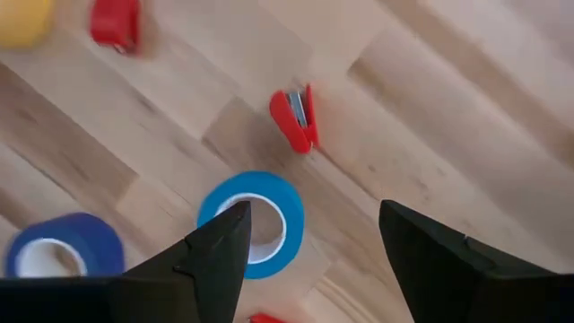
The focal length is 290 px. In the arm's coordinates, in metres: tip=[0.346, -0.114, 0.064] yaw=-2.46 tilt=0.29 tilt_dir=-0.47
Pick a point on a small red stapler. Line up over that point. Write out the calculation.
Small red stapler: at (295, 118)
Where the gripper would land: (323, 180)
Offset right in the picture ≈ -0.015 m
Offset up in the picture ≈ 0.037 m
Picture right, in the arm's axes = (cos(yaw), sin(yaw)) = (cos(-2.46), sin(-2.46)) = (-0.777, -0.630)
Picture up, in the arm's axes = (-sin(yaw), cos(yaw)) = (0.630, -0.777)
Move = offset right × picture right + offset up × picture up = -0.015 × (-0.777, -0.630) + 0.037 × (0.630, -0.777) = (0.035, -0.019) m
Target = tip + move = (0.346, -0.114) + (0.035, -0.019) = (0.381, -0.133) m
Length of the move = √(0.035² + (-0.019)²) = 0.040 m
Lined up already (within 0.02 m)? 0.040 ≥ 0.02, so no
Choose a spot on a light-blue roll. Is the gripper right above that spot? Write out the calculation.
Light-blue roll: at (282, 202)
Where the gripper would land: (323, 180)
Offset right in the picture ≈ -0.022 m
Offset up in the picture ≈ -0.009 m
Picture right, in the arm's axes = (cos(yaw), sin(yaw)) = (cos(-2.46), sin(-2.46)) = (-0.777, -0.630)
Picture up, in the arm's axes = (-sin(yaw), cos(yaw)) = (0.630, -0.777)
Move = offset right × picture right + offset up × picture up = -0.022 × (-0.777, -0.630) + (-0.009) × (0.630, -0.777) = (0.011, 0.021) m
Target = tip + move = (0.346, -0.114) + (0.011, 0.021) = (0.357, -0.093) m
Length of the move = √(0.011² + 0.021²) = 0.024 m
Lined up (within 0.02 m)? 0.024 ≥ 0.02, so no
